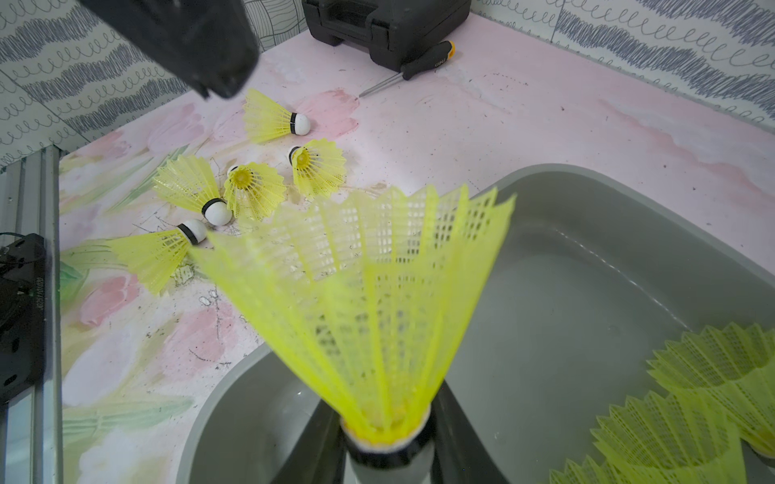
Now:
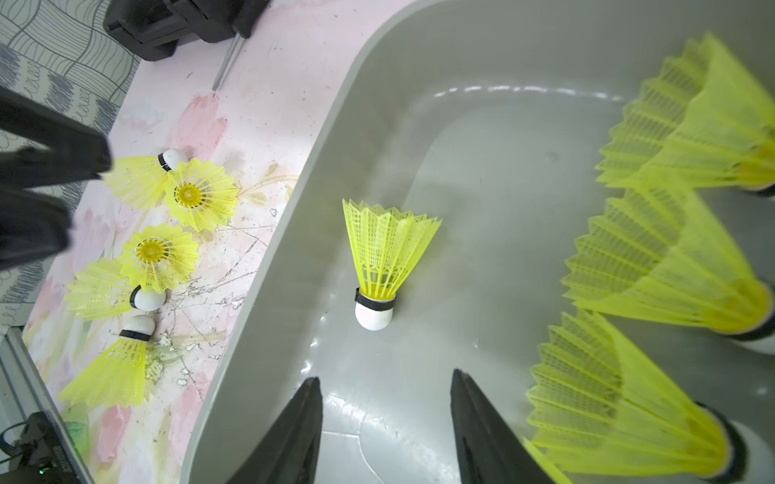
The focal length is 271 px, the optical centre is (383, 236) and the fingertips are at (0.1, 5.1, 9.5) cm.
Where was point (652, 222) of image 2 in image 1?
[679, 430]
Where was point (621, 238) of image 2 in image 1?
[647, 426]
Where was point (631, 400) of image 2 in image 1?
out of view
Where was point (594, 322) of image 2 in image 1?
[613, 479]
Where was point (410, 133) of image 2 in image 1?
[510, 240]
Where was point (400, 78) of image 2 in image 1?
[530, 200]
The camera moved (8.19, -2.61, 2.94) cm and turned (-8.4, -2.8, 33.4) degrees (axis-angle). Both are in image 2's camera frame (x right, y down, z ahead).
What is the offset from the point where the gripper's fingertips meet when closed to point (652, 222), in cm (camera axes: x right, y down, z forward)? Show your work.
In image 1: (679, 430)
Lens distortion: small
Without the rotation = (679, 430) rotated by (8.4, 2.8, -33.4) degrees = (745, 193)
Shift in x = 745 - 652 = 93 px
Pixels from centre = 745 - 383 = 362 px
Depth = (focal length * move right - pixels from centre * move ahead) / shift = (271 * 8.19 - 362 * 2.94) / 93 = (2219.49 - 1064.28) / 93 = 1155.21 / 93 = 12.4 cm
Right of the camera = (x - centre x) * depth / focal length = (652 - 383) * 12.4 / 271 = 12.3 cm
Down from the camera = (y - centre y) * depth / focal length = (222 - 236) * 12.4 / 271 = -0.6 cm
Offset = (right, down, depth) - fingertips = (12.3, -0.6, 12.4) - (0.1, 5.1, 9.5) = (12.2, -5.7, 2.9) cm
Between the fingers? no
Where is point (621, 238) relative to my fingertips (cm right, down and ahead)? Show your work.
In image 1: (647, 426)
Lens distortion: small
Without the rotation = (647, 426) rotated by (8.4, 2.8, -33.4) degrees = (712, 207)
Shift in x = 712 - 621 = 91 px
Pixels from centre = 712 - 383 = 329 px
Depth = (focal length * move right - pixels from centre * move ahead) / shift = (271 * 8.19 - 329 * 2.94) / 91 = (2219.49 - 967.26) / 91 = 1252.23 / 91 = 13.8 cm
Right of the camera = (x - centre x) * depth / focal length = (621 - 383) * 13.8 / 271 = 12.1 cm
Down from the camera = (y - centre y) * depth / focal length = (238 - 236) * 13.8 / 271 = 0.1 cm
Offset = (right, down, depth) - fingertips = (12.1, 0.1, 13.8) - (0.1, 5.1, 9.5) = (12.0, -5.0, 4.3) cm
Between the fingers? no
